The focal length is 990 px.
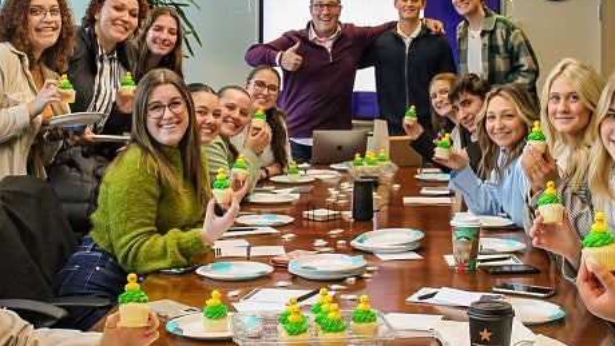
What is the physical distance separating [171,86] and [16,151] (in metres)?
1.15

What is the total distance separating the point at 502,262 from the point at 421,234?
40cm

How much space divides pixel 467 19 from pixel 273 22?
102 inches

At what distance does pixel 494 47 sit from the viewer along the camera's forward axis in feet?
20.2

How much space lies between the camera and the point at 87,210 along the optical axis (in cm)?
447

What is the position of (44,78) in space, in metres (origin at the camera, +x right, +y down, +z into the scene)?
(-1.16, -0.42, 4.38)

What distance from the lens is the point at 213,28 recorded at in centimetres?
900

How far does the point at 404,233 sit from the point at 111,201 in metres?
0.98

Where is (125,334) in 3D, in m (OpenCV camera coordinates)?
(-0.35, 0.31, 1.95)

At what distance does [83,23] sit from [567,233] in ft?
10.5

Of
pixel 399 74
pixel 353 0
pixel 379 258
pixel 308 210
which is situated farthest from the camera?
pixel 353 0

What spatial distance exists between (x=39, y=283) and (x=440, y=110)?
9.87ft

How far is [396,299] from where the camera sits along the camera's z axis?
98.5 inches

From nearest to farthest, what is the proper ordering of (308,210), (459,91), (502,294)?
(502,294)
(308,210)
(459,91)

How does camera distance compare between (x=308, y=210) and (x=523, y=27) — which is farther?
(x=523, y=27)

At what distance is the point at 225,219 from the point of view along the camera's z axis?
2914 millimetres

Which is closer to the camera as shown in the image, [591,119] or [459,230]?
[459,230]

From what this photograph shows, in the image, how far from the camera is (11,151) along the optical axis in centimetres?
410

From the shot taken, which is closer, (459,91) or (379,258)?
(379,258)

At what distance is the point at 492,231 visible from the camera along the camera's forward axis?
140 inches

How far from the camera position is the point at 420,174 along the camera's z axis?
537 cm

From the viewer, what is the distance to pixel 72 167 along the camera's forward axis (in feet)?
14.9

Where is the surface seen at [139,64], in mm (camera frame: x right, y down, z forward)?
(-861, -557, 5089)
